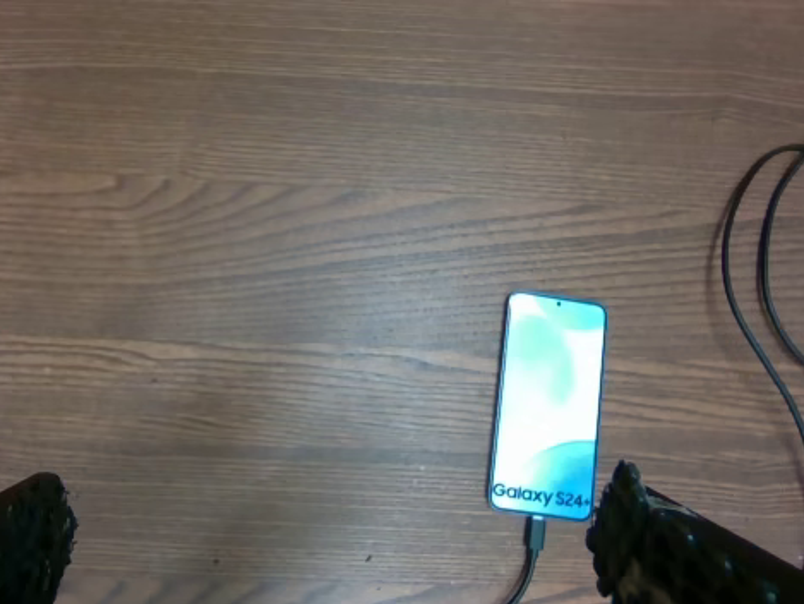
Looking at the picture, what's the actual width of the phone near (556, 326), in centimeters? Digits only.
7.4
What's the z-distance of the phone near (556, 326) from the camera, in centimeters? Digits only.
41.1
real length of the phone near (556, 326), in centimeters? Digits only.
15.6
